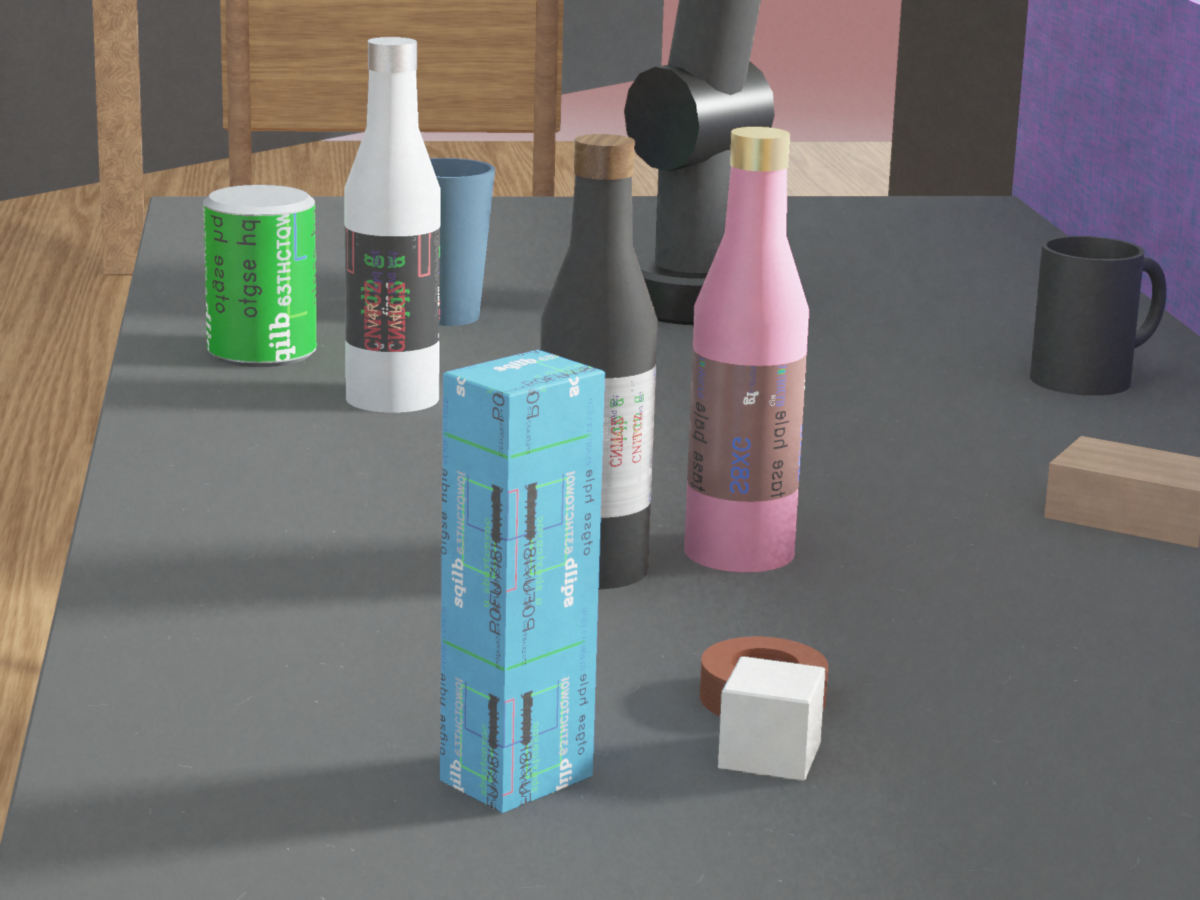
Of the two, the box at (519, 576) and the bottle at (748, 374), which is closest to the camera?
The box sits closer.
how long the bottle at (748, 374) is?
Probably 235 mm.
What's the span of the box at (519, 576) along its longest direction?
I'd guess 191 mm.
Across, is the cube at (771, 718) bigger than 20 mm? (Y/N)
Y.
